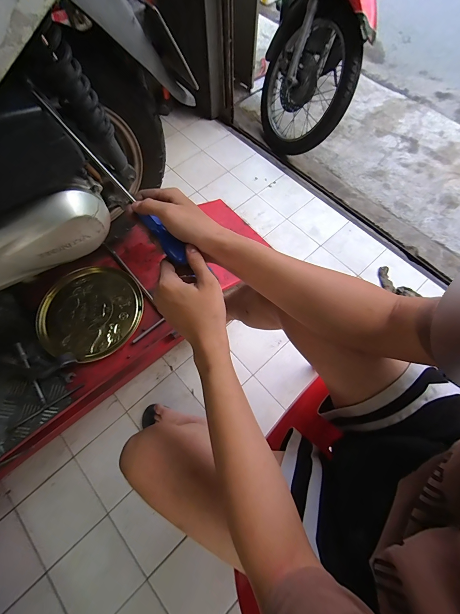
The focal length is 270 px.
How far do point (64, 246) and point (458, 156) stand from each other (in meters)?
1.978

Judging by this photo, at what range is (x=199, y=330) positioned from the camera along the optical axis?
1.043 ft

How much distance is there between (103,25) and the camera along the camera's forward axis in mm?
373

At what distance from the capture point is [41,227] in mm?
449

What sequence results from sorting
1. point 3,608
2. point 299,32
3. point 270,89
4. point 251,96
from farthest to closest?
point 251,96 → point 270,89 → point 299,32 → point 3,608

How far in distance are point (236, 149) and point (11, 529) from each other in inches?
67.45

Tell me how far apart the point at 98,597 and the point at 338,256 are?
1349 millimetres

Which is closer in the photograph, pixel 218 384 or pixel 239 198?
pixel 218 384

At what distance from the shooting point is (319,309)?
1.124 ft

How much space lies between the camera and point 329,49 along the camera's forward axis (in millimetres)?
1229

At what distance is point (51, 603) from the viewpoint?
73.0 centimetres

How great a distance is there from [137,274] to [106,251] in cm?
11.3

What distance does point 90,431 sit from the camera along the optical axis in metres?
0.904

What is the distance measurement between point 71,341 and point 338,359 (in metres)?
0.616

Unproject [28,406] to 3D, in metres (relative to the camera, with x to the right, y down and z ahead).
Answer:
(-0.460, 0.227, 0.623)

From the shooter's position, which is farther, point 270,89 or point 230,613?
point 270,89

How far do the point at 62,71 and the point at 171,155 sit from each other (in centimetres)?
111.6

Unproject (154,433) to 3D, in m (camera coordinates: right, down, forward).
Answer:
(-0.110, 0.185, 0.399)

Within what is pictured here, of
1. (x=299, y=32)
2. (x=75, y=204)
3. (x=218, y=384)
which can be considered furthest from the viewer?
(x=299, y=32)

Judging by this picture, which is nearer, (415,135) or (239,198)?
(239,198)

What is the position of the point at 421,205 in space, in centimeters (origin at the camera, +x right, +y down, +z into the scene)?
(92.6, -49.2, 131.8)

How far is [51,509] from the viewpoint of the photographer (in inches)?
32.26

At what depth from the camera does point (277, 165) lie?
4.571ft
